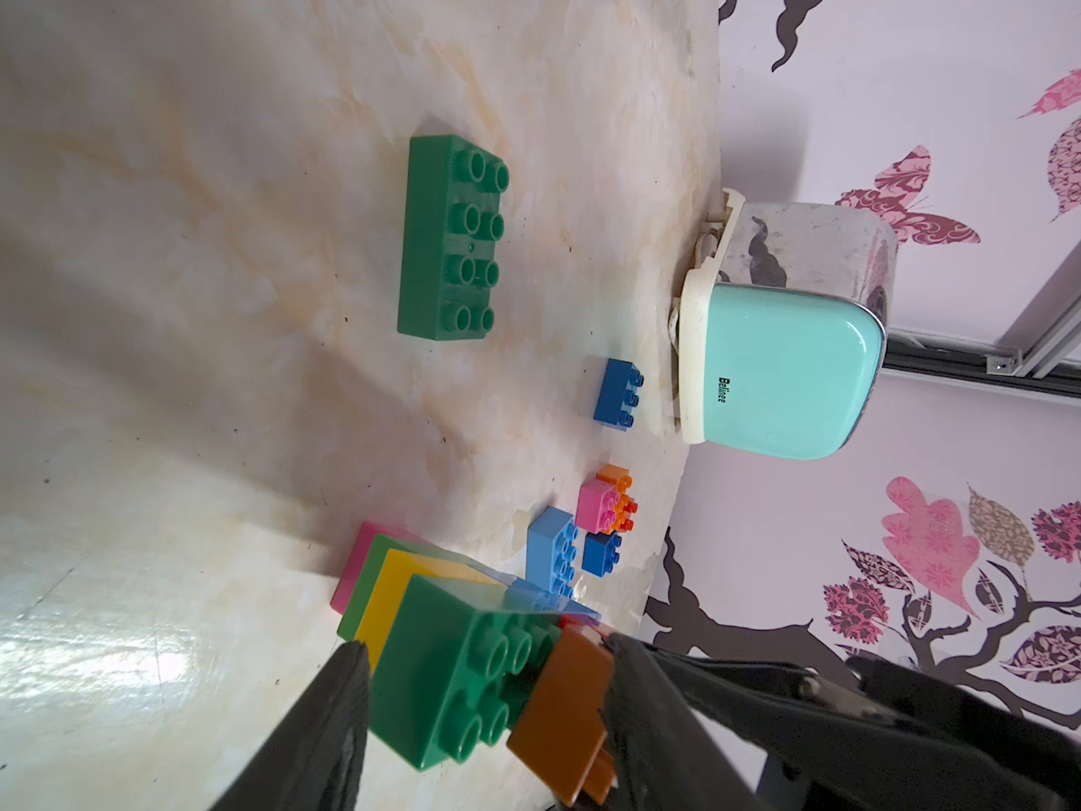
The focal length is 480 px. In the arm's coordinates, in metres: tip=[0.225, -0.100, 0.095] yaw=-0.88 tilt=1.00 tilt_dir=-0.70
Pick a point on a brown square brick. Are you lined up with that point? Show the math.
Brown square brick: pixel (565, 713)
Going straight down, the gripper lands at: (244, 535)
Error right in the image: about 0.022 m
Error up in the image: about -0.026 m
Image right, in the arm's axes = (cos(yaw), sin(yaw)) = (cos(-0.88), sin(-0.88)) = (0.637, -0.771)
Image up, in the arm's axes = (-sin(yaw), cos(yaw)) = (0.771, 0.637)
Move = error right * image right + error up * image up = 0.022 * (0.637, -0.771) + (-0.026) * (0.771, 0.637) = (-0.006, -0.034) m
Goal = tip + move = (0.225, -0.100) + (-0.006, -0.034) = (0.219, -0.134) m
Distance to move = sqrt((-0.006)^2 + (-0.034)^2) = 0.035 m
Lined up (within 0.02 m)? 0.035 >= 0.02, so no
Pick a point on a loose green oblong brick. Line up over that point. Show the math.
Loose green oblong brick: pixel (449, 240)
Going straight down, the gripper lands at: (244, 535)
Error right in the image: about 0.072 m
Error up in the image: about 0.075 m
Image right, in the arm's axes = (cos(yaw), sin(yaw)) = (cos(-0.88), sin(-0.88)) = (0.637, -0.771)
Image up, in the arm's axes = (-sin(yaw), cos(yaw)) = (0.771, 0.637)
Move = error right * image right + error up * image up = 0.072 * (0.637, -0.771) + 0.075 * (0.771, 0.637) = (0.104, -0.008) m
Goal = tip + move = (0.225, -0.100) + (0.104, -0.008) = (0.329, -0.108) m
Distance to move = sqrt(0.104^2 + (-0.008)^2) = 0.104 m
Lined up before the move (within 0.02 m)? 0.104 >= 0.02, so no
